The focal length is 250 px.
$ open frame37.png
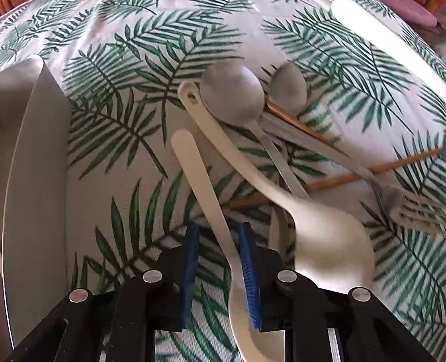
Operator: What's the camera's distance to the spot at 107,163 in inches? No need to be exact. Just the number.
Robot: 6
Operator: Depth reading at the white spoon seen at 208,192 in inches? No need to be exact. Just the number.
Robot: 6
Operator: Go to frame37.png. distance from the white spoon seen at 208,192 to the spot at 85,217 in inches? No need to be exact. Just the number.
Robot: 3
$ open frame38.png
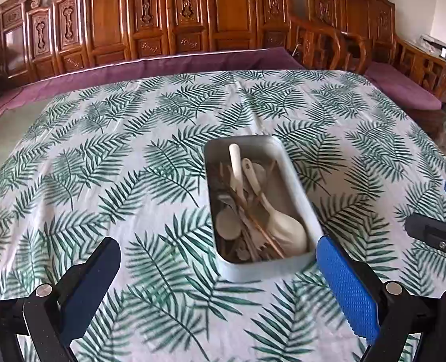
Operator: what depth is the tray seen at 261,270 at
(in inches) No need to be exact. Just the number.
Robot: 10
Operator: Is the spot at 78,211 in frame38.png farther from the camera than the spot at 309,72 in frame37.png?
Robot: yes
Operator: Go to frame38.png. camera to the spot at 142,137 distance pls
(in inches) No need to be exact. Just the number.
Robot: 19
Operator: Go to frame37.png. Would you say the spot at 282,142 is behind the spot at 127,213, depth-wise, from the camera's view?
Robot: yes
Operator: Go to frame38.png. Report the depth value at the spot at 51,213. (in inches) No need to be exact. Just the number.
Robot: 13
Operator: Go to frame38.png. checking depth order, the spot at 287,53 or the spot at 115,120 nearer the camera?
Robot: spot at 115,120
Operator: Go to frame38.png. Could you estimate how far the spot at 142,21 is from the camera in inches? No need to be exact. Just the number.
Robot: 43
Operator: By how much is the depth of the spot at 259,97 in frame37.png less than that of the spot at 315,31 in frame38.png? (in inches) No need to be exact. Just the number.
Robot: 29
